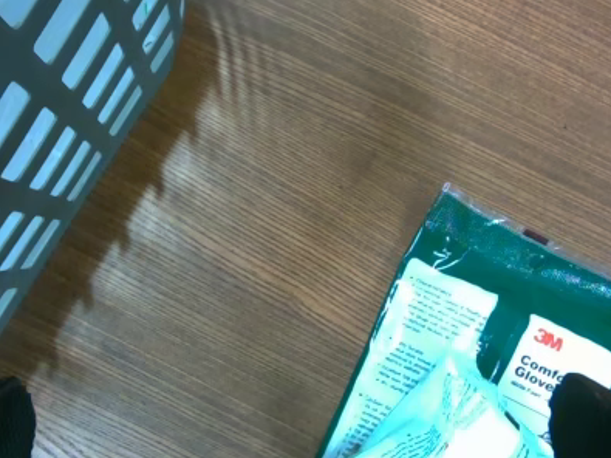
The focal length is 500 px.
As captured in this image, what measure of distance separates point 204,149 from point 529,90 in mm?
195

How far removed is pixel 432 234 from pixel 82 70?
192mm

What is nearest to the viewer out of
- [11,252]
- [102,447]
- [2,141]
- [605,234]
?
[2,141]

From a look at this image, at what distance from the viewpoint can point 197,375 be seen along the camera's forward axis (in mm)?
271

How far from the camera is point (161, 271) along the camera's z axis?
276 millimetres

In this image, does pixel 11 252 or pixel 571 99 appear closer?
pixel 11 252

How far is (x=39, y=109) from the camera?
15.5 centimetres

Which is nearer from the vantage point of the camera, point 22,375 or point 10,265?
point 10,265

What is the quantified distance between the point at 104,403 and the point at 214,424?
6.0 cm

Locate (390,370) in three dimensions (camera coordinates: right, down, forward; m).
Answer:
(0.045, 0.074, 0.265)

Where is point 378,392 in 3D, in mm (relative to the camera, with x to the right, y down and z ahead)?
(38, 86, 264)

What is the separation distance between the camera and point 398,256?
0.285m

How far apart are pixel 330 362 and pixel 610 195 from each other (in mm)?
191

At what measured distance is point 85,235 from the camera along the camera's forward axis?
275 mm

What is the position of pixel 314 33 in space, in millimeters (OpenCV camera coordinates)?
(5, -116, 296)

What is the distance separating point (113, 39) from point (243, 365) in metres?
0.175

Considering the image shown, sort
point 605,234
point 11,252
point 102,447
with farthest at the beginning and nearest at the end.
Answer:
point 605,234, point 102,447, point 11,252

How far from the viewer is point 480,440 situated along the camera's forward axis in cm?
22.8

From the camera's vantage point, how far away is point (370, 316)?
0.280m

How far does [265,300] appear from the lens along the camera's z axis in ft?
0.911

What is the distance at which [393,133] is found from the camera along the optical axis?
0.292 metres

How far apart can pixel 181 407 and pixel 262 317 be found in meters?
0.064

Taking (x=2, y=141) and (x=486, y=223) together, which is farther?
(x=486, y=223)
